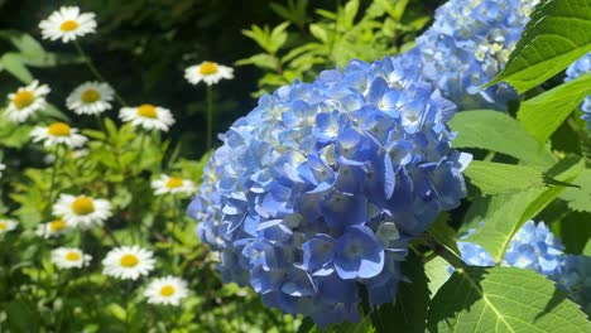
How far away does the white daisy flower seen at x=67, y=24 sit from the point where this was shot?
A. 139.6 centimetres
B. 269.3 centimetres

A.

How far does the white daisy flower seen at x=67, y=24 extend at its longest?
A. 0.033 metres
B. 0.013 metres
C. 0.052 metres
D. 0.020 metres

C.

